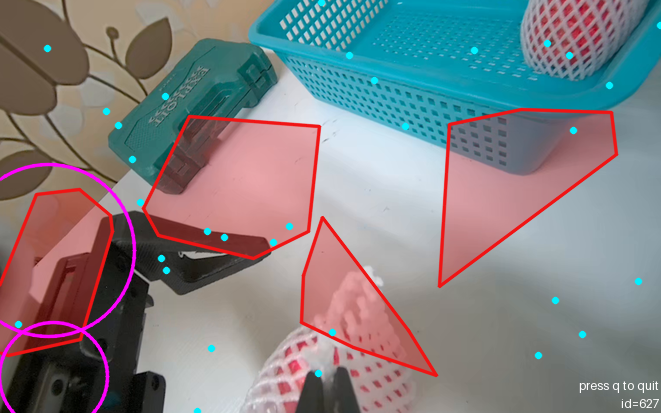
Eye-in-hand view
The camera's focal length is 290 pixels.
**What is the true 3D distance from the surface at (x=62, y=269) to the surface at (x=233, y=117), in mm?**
346 millimetres

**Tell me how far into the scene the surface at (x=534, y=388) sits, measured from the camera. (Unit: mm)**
173 millimetres

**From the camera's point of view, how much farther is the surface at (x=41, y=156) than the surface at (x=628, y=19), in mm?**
238 millimetres

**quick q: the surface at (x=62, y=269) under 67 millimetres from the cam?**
nope

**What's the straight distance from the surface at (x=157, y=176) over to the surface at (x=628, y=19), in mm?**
490 millimetres

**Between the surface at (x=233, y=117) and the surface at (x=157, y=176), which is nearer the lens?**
the surface at (x=157, y=176)

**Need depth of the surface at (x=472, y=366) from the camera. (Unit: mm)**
189 millimetres

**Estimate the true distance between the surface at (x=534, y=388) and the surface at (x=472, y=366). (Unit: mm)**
34 millimetres

